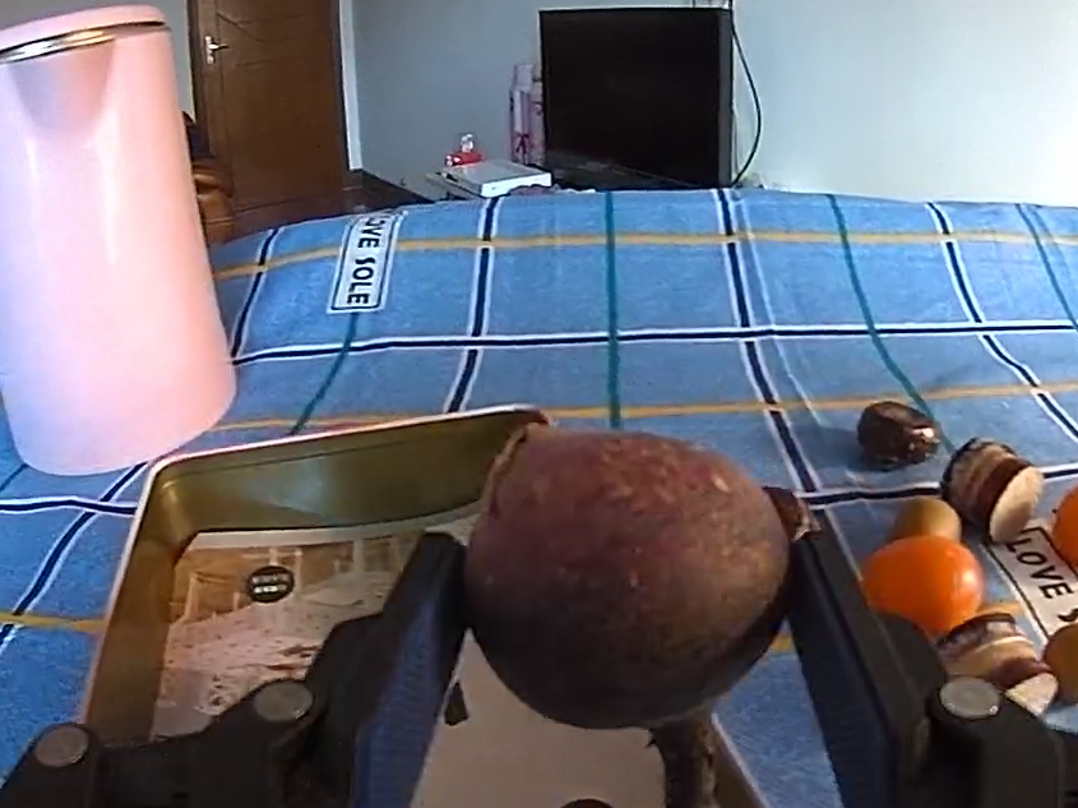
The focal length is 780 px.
How wide should I open the fingers to get around the purple sweet potato (millimeters)?
=> 43mm, roughly.
Looking at this photo, what's the depth of the purple sweet potato (millimeters)?
=> Its depth is about 95mm.
Guess how far the pink kettle is from the lens. In millimeters, please.
=> It's about 276mm away.
What is the direct line distance between the pink kettle at (77, 183) and the purple sweet potato at (623, 575) (millimeters)?
=> Just about 319mm.
